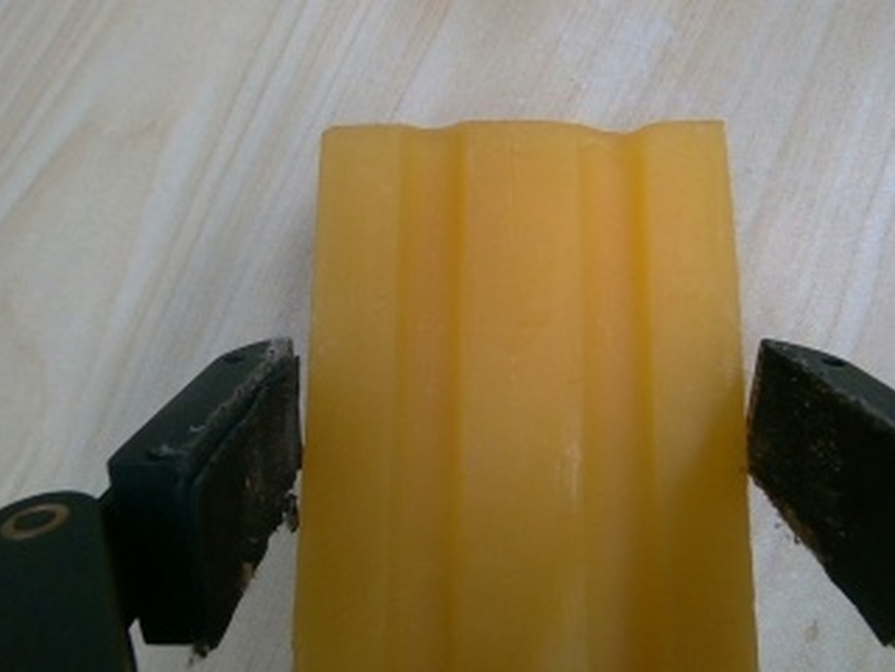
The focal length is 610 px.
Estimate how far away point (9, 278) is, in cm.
13.9
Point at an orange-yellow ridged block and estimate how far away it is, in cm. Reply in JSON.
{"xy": [524, 522], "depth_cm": 9.5}
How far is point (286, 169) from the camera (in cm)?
14.0
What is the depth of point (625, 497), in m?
0.095
